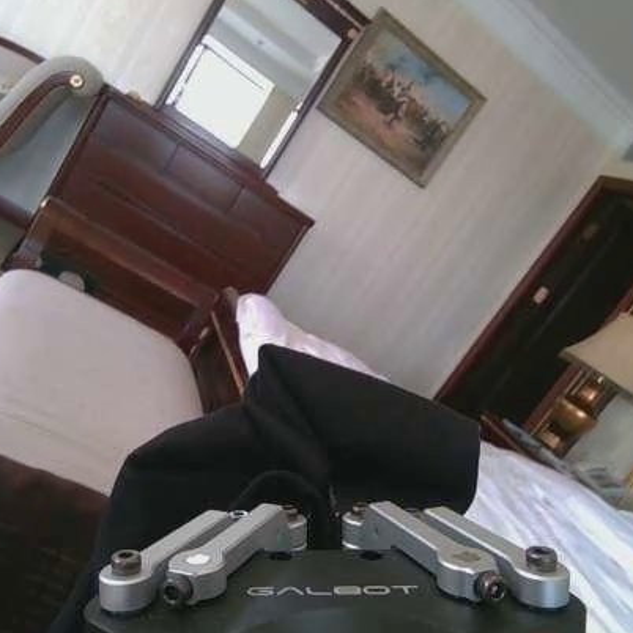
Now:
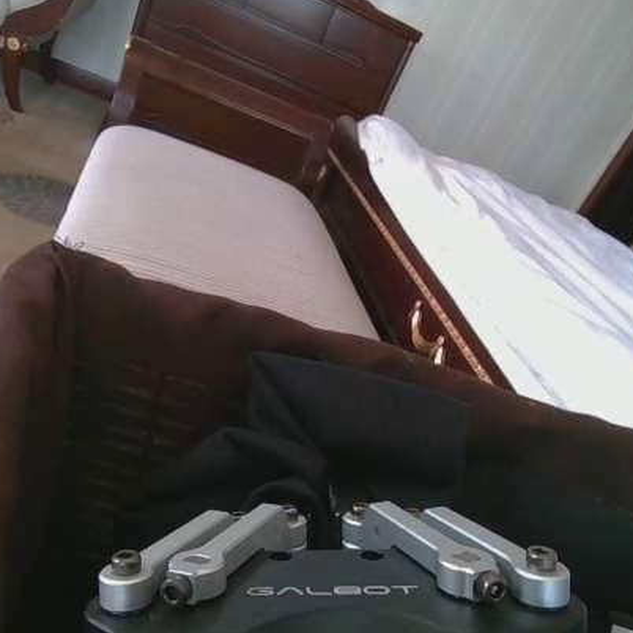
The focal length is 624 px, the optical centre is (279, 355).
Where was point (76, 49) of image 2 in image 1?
[0, 179]
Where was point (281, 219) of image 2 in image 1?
[154, 374]
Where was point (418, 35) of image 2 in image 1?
[311, 222]
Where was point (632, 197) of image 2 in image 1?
[485, 382]
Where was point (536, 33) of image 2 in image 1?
[411, 235]
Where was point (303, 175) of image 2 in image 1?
[185, 333]
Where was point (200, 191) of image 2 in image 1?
[84, 341]
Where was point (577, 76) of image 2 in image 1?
[443, 274]
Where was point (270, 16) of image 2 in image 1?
[184, 185]
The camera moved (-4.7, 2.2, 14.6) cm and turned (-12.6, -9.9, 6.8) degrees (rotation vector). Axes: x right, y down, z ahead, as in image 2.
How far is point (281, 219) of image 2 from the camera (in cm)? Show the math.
Same point in image 1: (154, 374)
Lens distortion: small
Corrected for the turn = (154, 374) rotated by (12.6, 9.9, -6.8) degrees = (257, 245)
Shift in y = 245 - 219 = 26 px
Pixels from centre = 245 - 355 = -110 px
Depth = (focal length · move down - pixels from centre · move ahead) / shift = (624 · 2.2 - (-110) · 14.6) / 26 = (1372.8 - (-1606)) / 26 = 2978.8 / 26 = 114.6 cm
